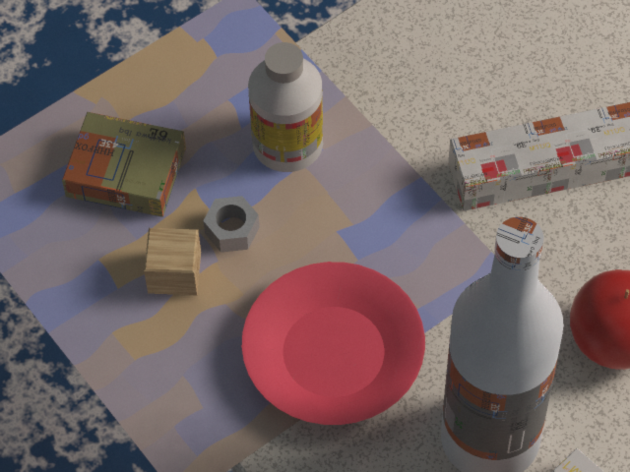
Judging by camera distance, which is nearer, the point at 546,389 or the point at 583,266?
the point at 546,389

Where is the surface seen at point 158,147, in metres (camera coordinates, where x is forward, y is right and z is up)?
(1.633, -0.127, 0.072)

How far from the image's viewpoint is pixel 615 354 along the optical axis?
1511 millimetres

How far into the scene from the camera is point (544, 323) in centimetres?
133.9

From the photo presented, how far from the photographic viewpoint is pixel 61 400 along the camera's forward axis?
248.2 cm

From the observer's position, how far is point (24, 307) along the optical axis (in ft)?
8.362

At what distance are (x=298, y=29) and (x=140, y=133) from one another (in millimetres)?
1145

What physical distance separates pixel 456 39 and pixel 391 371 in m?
0.326

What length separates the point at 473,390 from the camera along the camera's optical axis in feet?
4.562

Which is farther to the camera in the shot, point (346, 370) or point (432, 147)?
point (432, 147)

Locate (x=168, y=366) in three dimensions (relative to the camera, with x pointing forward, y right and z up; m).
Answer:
(1.563, -0.114, -0.101)

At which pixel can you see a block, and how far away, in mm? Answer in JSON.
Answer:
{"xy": [172, 262], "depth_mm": 1565}

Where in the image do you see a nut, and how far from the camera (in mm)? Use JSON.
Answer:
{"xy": [225, 211], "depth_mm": 1620}

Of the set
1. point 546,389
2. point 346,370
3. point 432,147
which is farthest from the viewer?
point 432,147

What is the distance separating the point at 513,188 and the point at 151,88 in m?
0.320

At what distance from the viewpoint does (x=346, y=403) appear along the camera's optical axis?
1534 mm

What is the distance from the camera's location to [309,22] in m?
2.767

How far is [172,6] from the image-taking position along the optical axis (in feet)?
9.134

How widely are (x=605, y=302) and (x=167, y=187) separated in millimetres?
368
